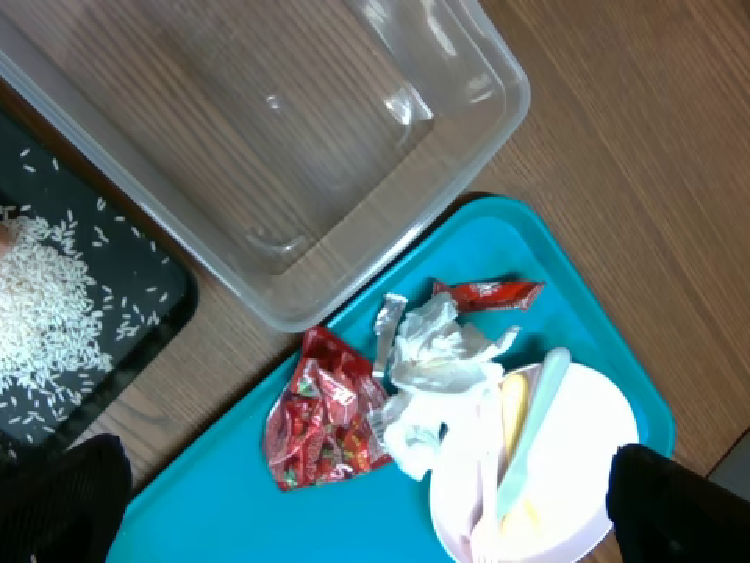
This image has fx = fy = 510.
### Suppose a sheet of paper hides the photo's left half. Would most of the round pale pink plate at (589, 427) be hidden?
No

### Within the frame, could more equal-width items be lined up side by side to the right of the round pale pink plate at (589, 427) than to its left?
No

